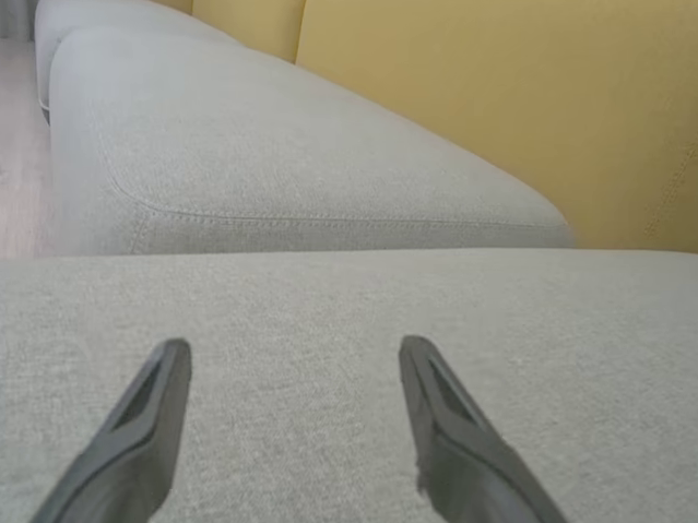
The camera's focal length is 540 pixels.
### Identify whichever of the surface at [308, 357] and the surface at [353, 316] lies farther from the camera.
The surface at [353, 316]

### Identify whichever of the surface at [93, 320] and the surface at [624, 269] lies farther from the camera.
The surface at [624, 269]

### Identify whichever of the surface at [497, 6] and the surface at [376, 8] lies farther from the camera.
The surface at [376, 8]

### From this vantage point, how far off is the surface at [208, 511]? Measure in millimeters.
About 125 millimetres

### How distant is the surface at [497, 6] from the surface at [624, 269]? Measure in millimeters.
About 609 millimetres

